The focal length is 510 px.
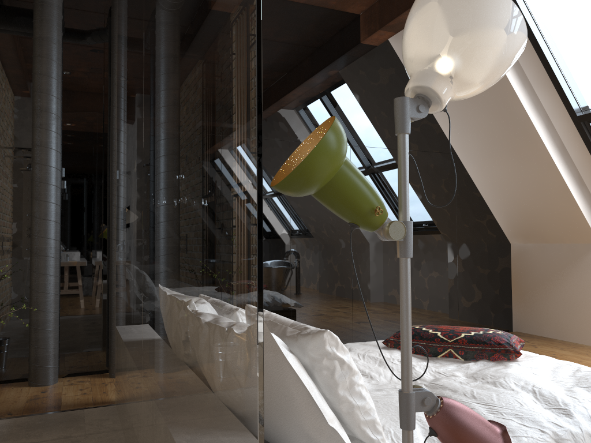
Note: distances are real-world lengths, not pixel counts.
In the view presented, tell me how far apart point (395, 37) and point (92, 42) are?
293cm

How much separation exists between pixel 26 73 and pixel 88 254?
1493 mm

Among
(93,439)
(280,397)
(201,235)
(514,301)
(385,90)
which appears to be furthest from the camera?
(514,301)

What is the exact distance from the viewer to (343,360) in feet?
5.07

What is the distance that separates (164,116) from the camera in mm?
1597

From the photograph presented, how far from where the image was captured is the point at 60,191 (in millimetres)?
3903

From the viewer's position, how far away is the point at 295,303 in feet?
15.8

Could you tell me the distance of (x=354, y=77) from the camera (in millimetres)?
5180

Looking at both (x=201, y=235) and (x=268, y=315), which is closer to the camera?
(x=201, y=235)

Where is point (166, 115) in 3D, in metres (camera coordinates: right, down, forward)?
(-0.39, -0.33, 1.57)

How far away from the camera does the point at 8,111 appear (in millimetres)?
3943

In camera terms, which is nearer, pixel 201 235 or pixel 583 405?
pixel 201 235

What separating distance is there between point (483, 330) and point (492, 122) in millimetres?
2776

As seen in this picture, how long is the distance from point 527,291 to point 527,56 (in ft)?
8.53

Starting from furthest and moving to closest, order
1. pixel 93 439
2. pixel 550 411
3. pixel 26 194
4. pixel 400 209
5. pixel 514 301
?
pixel 514 301, pixel 26 194, pixel 93 439, pixel 550 411, pixel 400 209

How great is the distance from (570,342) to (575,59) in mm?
2766

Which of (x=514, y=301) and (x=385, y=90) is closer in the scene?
(x=385, y=90)

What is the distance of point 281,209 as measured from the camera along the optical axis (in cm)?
481

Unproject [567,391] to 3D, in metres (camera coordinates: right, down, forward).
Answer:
(1.18, 0.74, 2.21)

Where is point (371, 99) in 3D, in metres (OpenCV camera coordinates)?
(0.78, -1.25, 5.25)

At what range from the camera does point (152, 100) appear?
185 cm

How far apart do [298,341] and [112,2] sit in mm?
3575

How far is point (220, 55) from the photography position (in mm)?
988
